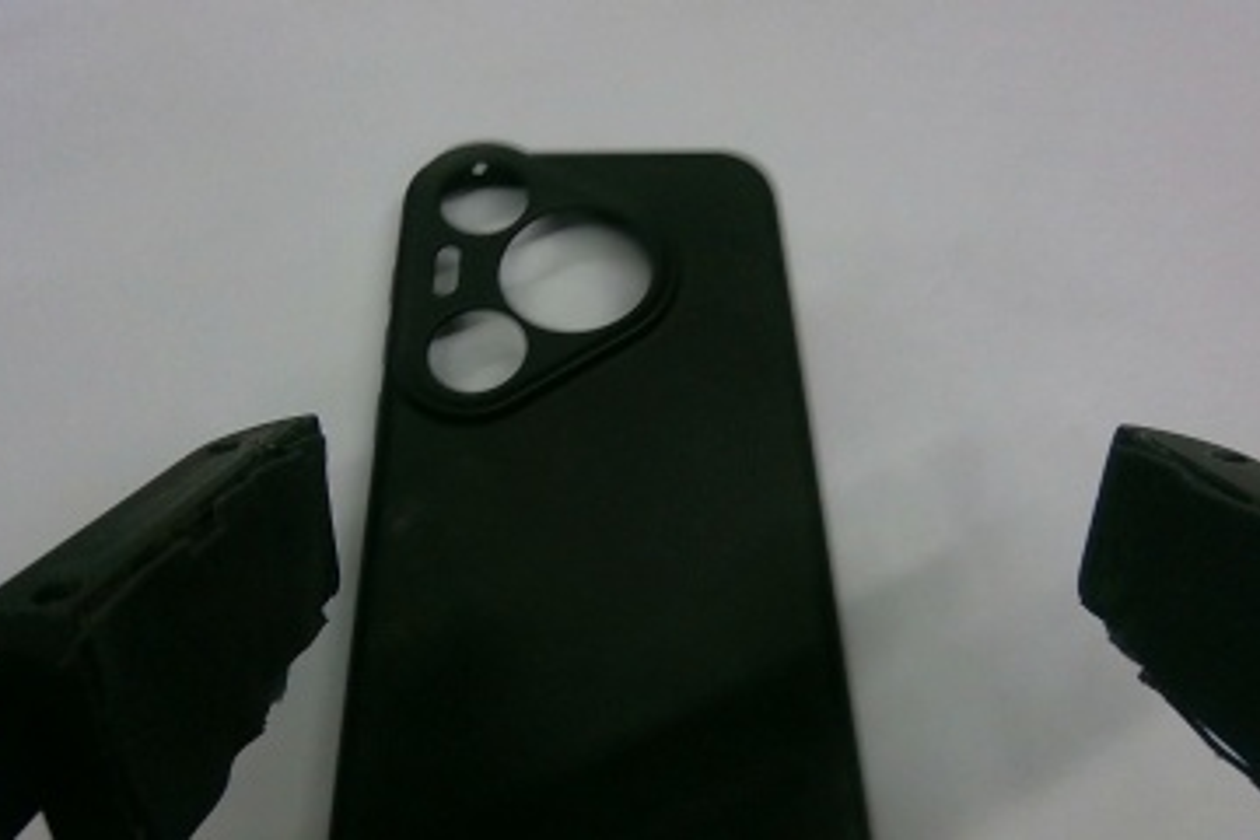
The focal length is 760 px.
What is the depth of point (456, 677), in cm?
11.8
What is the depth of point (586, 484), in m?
0.13
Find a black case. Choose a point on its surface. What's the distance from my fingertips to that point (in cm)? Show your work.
Where the fingertips would meet: pixel (701, 471), depth ≈ 11.4 cm
Black case: pixel (596, 691), depth ≈ 11.7 cm
Ahead = object depth - fingertip depth = 11.7 - 11.4 = 0.3 cm
Right of the fingertips ≈ -1.6 cm
Down from the fingertips ≈ 3.4 cm
Total distance = √(ahead² + right² + down²) = √(0.3² + (-1.6)² + 3.4²) = 3.8 cm
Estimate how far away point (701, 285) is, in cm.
14.8
